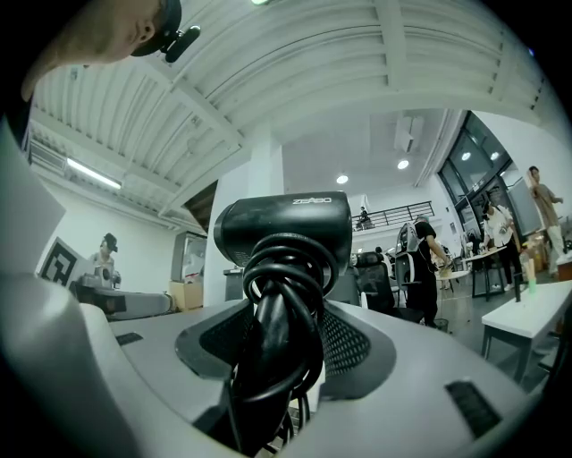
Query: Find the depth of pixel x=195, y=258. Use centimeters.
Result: 200.6 centimeters
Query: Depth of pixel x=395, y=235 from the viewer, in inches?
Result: 190.0 inches
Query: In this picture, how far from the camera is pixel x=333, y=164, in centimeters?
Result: 481.3 centimeters
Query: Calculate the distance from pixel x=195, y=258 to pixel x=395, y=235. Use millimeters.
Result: 6841 millimeters
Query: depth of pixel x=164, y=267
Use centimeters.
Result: 269.2 centimeters
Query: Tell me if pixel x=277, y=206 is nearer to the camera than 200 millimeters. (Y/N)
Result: Y
